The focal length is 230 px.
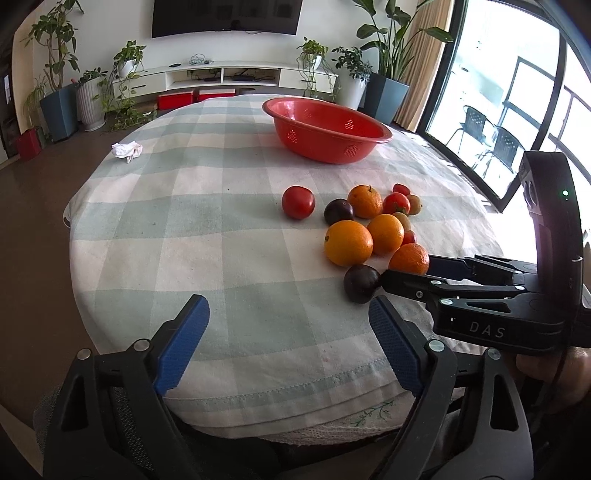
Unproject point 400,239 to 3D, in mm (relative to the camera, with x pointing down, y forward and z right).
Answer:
(2, 189, 102)

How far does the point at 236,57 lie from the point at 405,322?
239.7 centimetres

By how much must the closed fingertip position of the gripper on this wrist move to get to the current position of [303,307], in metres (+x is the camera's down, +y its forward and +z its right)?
(0.015, 0.024, 0.010)

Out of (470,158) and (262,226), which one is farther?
(470,158)

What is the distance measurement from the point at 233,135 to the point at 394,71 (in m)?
2.240

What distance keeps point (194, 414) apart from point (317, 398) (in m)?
0.072

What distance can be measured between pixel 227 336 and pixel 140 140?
0.337 m

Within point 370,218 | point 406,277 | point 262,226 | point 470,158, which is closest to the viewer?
point 406,277

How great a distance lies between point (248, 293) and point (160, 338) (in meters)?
0.088

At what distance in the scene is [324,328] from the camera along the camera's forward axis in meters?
0.145

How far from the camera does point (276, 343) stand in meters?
0.133

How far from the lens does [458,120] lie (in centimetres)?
182.1

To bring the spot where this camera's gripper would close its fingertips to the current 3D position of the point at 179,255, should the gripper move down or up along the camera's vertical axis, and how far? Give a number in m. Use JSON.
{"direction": "up", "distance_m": 0.020}

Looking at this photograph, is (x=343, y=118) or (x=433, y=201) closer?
(x=433, y=201)

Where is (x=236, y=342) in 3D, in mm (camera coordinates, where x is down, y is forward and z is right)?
(66, 129, -32)

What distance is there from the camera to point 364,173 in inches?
11.94

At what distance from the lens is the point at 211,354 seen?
12.0 centimetres

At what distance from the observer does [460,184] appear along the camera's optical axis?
36.7 centimetres

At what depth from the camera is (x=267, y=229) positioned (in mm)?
202

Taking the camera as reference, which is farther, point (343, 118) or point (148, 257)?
point (343, 118)

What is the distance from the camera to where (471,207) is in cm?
31.3

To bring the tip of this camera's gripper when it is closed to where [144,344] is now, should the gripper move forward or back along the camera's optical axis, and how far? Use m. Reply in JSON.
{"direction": "back", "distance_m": 0.064}

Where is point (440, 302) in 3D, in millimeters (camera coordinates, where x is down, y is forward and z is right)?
(36, 99, 81)

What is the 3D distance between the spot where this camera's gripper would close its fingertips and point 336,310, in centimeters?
4.8

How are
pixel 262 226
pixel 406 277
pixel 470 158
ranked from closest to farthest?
pixel 406 277 < pixel 262 226 < pixel 470 158

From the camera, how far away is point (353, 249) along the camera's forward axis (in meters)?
0.168

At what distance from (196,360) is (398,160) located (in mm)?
421
